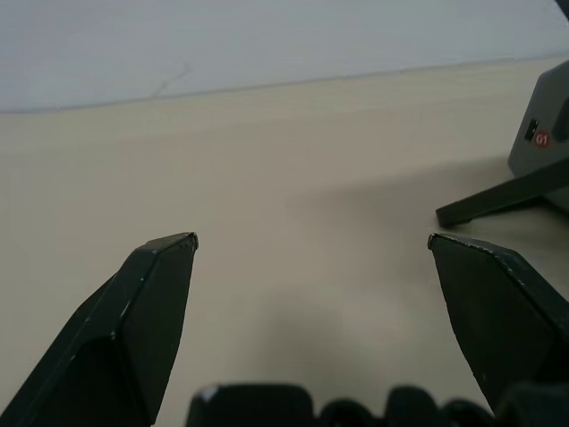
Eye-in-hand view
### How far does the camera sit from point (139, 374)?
63 mm

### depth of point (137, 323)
63 mm

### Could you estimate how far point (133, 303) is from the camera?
63 mm

